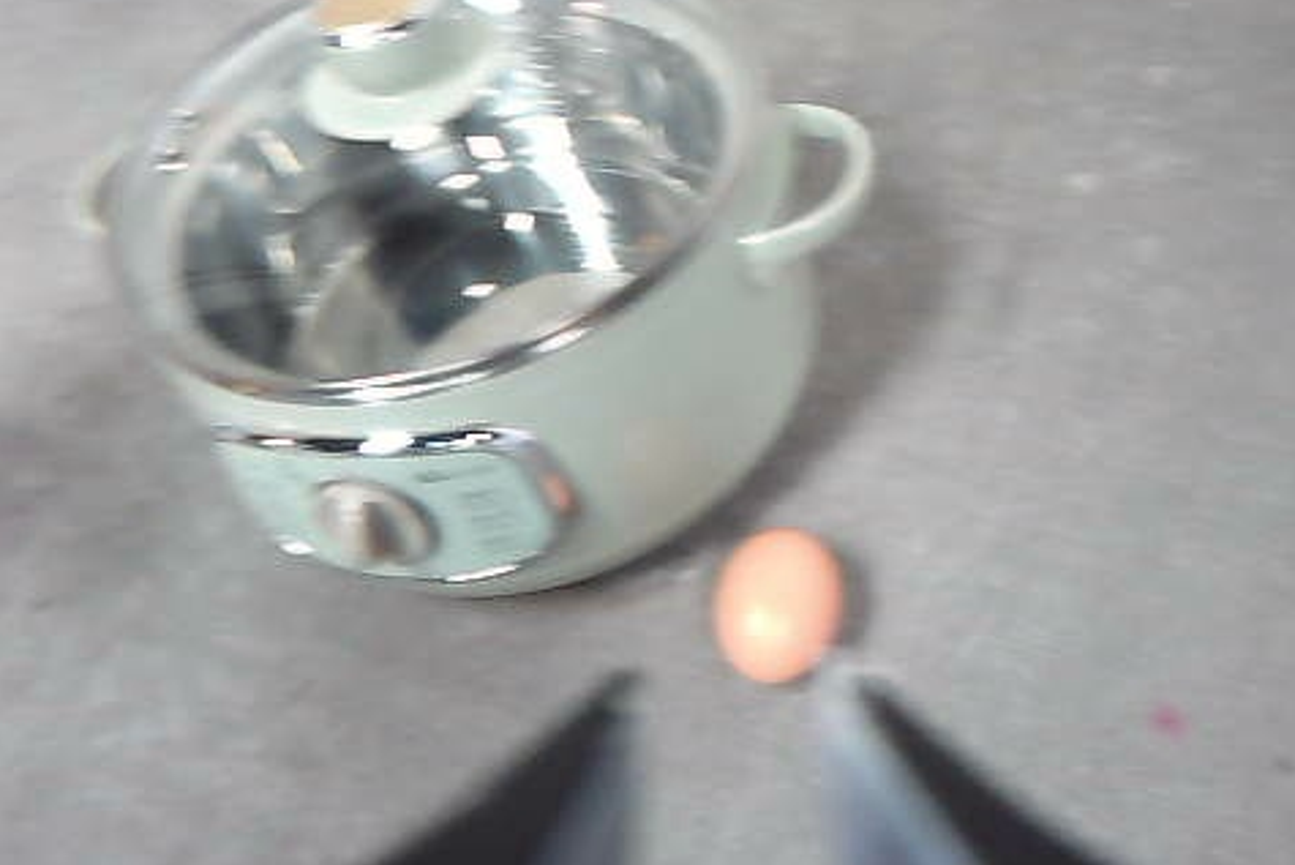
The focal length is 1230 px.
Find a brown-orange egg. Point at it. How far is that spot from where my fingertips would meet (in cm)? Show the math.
Where the fingertips would meet: pixel (754, 694), depth ≈ 13.4 cm
Brown-orange egg: pixel (778, 590), depth ≈ 42.2 cm
Forward = object depth - fingertip depth = 42.2 - 13.4 = 28.8 cm
Right of the fingertips ≈ 0.8 cm
Down from the fingertips ≈ 2.0 cm
Total distance = √(forward² + right² + down²) = √(28.8² + 0.8² + 2.0²) = 28.9 cm
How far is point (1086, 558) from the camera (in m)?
0.449
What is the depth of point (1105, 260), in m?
0.533
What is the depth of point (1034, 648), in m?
0.432
